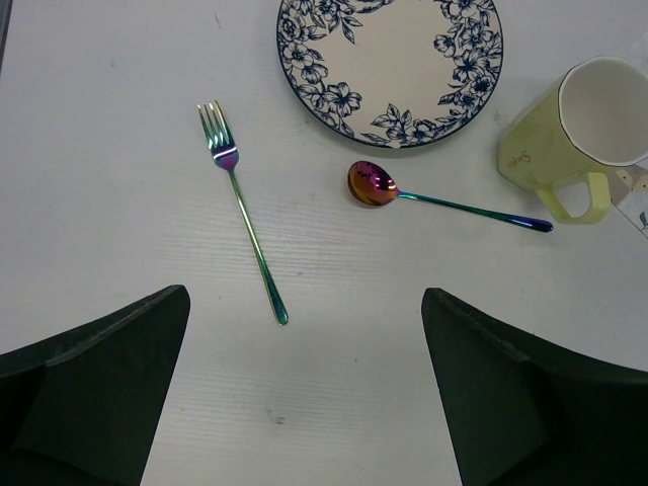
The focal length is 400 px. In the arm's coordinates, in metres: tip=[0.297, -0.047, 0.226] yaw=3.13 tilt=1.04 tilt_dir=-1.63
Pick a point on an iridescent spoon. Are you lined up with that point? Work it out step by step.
Iridescent spoon: pixel (372, 186)
Where the gripper would land, going straight down: (292, 303)
Gap right in the image: about 0.068 m
Gap up in the image: about 0.102 m
Image right, in the arm's axes = (cos(yaw), sin(yaw)) = (cos(3.13), sin(3.13)) = (-1.000, 0.012)
Image up, in the arm's axes = (-sin(yaw), cos(yaw)) = (-0.012, -1.000)
Move = gap right * image right + gap up * image up = 0.068 * (-1.000, 0.012) + 0.102 * (-0.012, -1.000) = (-0.069, -0.101) m
New position = tip + move = (0.297, -0.047) + (-0.069, -0.101) = (0.228, -0.148) m
Distance to move = sqrt((-0.069)^2 + (-0.101)^2) = 0.122 m
Lined up (within 0.02 m)? 0.122 >= 0.02, so no
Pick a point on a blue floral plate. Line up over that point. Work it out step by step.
Blue floral plate: pixel (395, 73)
Where the gripper would land, going straight down: (292, 303)
Gap right in the image: about 0.096 m
Gap up in the image: about 0.223 m
Image right, in the arm's axes = (cos(yaw), sin(yaw)) = (cos(3.13), sin(3.13)) = (-1.000, 0.012)
Image up, in the arm's axes = (-sin(yaw), cos(yaw)) = (-0.012, -1.000)
Move = gap right * image right + gap up * image up = 0.096 * (-1.000, 0.012) + 0.223 * (-0.012, -1.000) = (-0.099, -0.222) m
New position = tip + move = (0.297, -0.047) + (-0.099, -0.222) = (0.198, -0.269) m
Distance to move = sqrt((-0.099)^2 + (-0.222)^2) = 0.243 m
Already lined up (within 0.02 m)? 0.243 >= 0.02, so no
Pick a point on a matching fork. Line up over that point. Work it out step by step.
Matching fork: pixel (221, 144)
Where the gripper would land, going straight down: (292, 303)
Gap right in the image: about -0.069 m
Gap up in the image: about 0.144 m
Image right, in the arm's axes = (cos(yaw), sin(yaw)) = (cos(3.13), sin(3.13)) = (-1.000, 0.012)
Image up, in the arm's axes = (-sin(yaw), cos(yaw)) = (-0.012, -1.000)
Move = gap right * image right + gap up * image up = -0.069 * (-1.000, 0.012) + 0.144 * (-0.012, -1.000) = (0.067, -0.145) m
New position = tip + move = (0.297, -0.047) + (0.067, -0.145) = (0.364, -0.192) m
Distance to move = sqrt(0.067^2 + (-0.145)^2) = 0.160 m
Already lined up (within 0.02 m)? 0.160 >= 0.02, so no
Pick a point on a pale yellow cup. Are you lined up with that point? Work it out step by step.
Pale yellow cup: pixel (583, 132)
Where the gripper would land, going straight down: (292, 303)
Gap right in the image: about 0.225 m
Gap up in the image: about 0.134 m
Image right, in the arm's axes = (cos(yaw), sin(yaw)) = (cos(3.13), sin(3.13)) = (-1.000, 0.012)
Image up, in the arm's axes = (-sin(yaw), cos(yaw)) = (-0.012, -1.000)
Move = gap right * image right + gap up * image up = 0.225 * (-1.000, 0.012) + 0.134 * (-0.012, -1.000) = (-0.227, -0.131) m
New position = tip + move = (0.297, -0.047) + (-0.227, -0.131) = (0.070, -0.178) m
Distance to move = sqrt((-0.227)^2 + (-0.131)^2) = 0.262 m
Lined up (within 0.02 m)? 0.262 >= 0.02, so no
